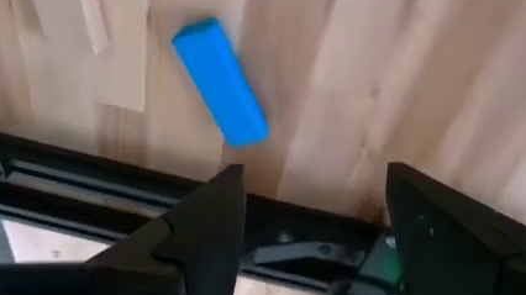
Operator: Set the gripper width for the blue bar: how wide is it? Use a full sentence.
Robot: The blue bar is roughly 2.8 cm across.
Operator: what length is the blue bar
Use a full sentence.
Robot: Measured end to end, the blue bar is approximately 8.0 cm.
